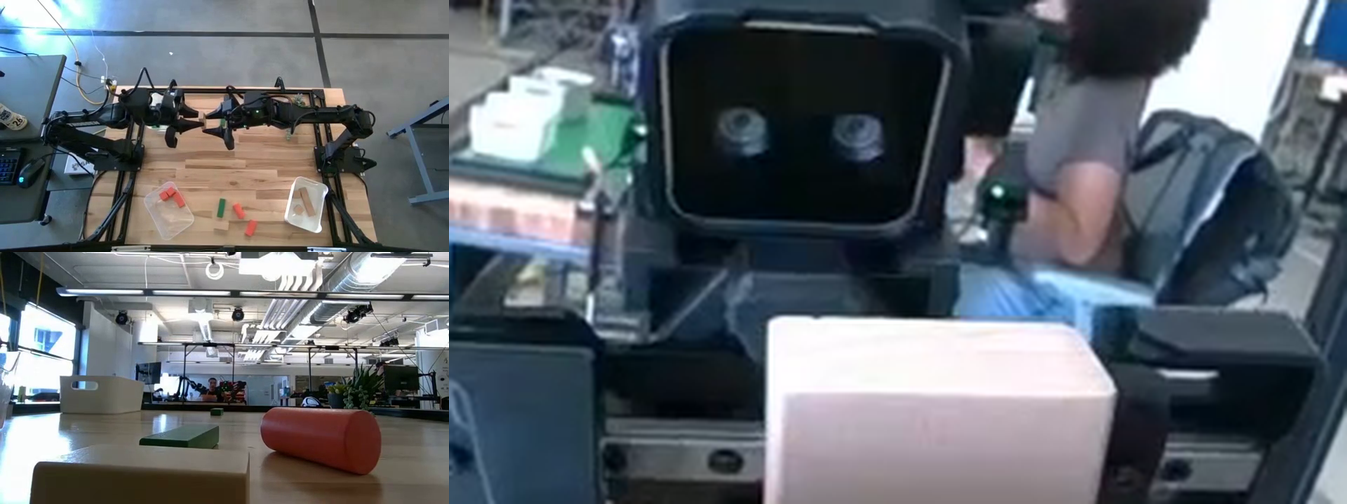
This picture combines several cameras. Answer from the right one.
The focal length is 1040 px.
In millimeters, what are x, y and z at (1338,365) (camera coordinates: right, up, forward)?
(282, -75, 683)

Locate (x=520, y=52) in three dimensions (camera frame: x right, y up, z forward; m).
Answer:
(-2.126, 1.115, 5.849)

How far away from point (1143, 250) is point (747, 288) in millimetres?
1661

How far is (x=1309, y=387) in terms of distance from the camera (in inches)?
6.94

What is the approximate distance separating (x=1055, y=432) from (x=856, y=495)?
1.8 cm

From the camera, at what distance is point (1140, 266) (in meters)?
1.773

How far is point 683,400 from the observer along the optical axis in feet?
0.571

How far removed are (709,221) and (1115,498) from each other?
0.265 ft

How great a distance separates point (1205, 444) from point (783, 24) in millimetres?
99

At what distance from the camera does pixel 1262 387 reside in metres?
0.176

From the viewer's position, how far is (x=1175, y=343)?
170 millimetres

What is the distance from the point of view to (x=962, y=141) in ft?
0.571

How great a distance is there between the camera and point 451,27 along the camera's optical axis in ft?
19.768

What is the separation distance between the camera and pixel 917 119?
169mm

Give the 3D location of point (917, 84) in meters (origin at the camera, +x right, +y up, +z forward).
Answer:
(0.003, 0.025, 0.165)

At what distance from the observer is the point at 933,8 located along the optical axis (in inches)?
6.35

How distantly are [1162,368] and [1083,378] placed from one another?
0.083 metres

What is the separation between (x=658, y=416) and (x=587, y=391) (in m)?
0.026
